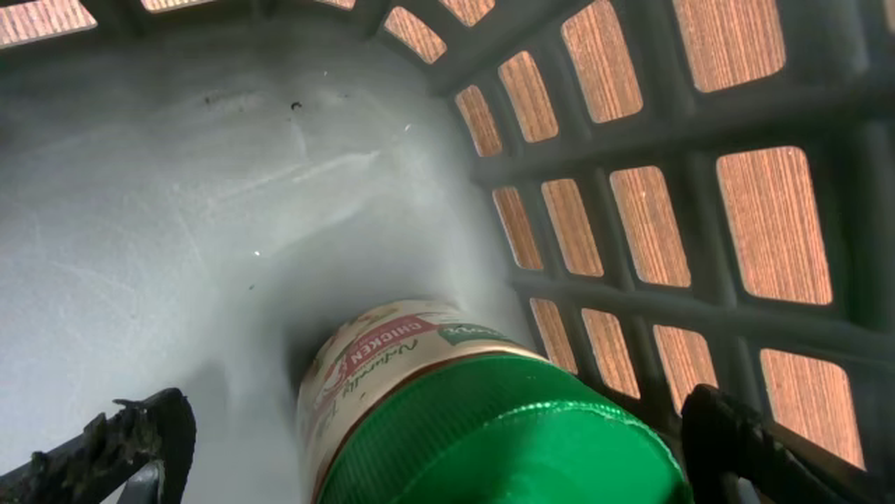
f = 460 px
**Question:** I want to know the distance between the gripper fingertips and the lid at pixel (495, 431).
**Answer:** 2 centimetres.

